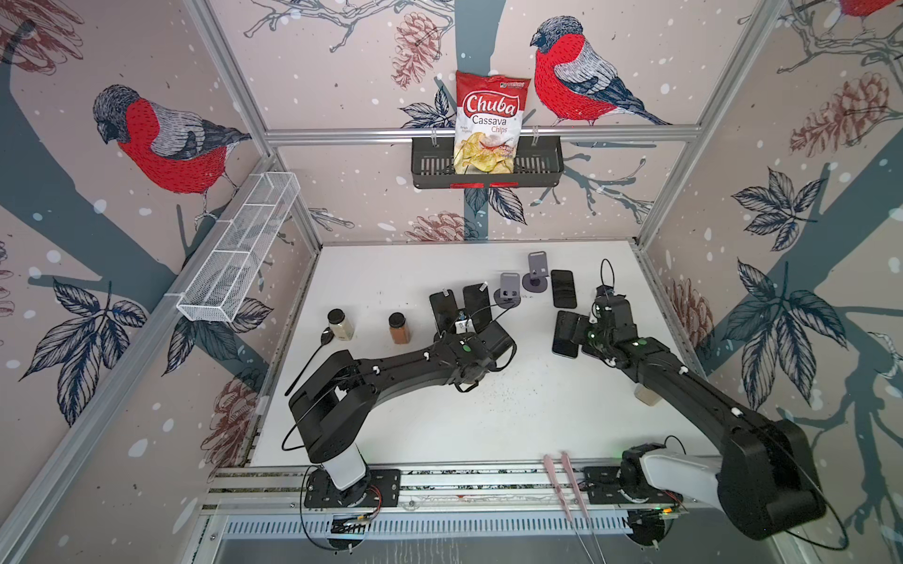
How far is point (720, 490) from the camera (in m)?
0.451
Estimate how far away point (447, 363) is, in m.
0.572
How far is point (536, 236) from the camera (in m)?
1.264
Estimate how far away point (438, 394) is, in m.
0.885
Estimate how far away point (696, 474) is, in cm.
51.9
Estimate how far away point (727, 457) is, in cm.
43.0
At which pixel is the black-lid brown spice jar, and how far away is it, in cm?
(397, 320), 90.8 cm
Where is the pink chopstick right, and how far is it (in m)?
(567, 459), 0.794 m
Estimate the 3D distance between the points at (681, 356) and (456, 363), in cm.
72.7
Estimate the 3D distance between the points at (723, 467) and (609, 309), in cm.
30.1
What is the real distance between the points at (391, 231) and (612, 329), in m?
0.837
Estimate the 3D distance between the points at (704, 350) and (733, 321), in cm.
15.0
